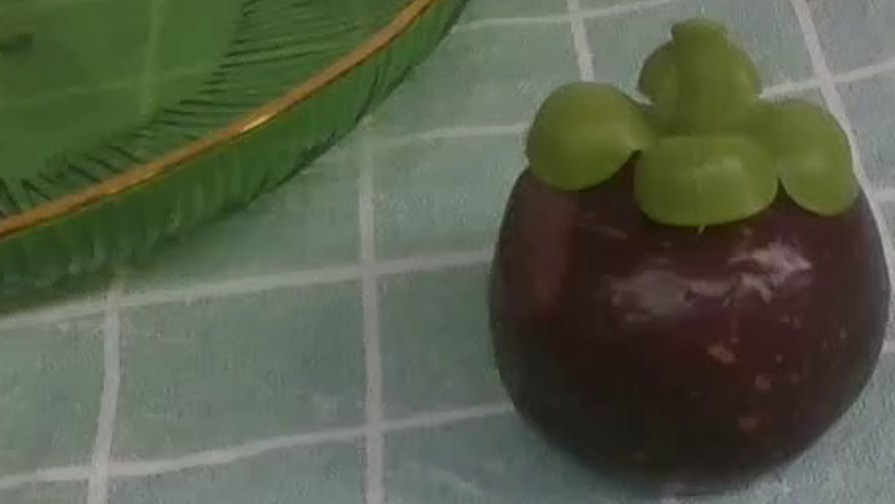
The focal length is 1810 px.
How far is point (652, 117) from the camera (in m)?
0.27
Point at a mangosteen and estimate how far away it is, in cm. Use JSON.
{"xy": [688, 309], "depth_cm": 26.1}
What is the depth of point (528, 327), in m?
0.27
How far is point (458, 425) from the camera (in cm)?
31.1
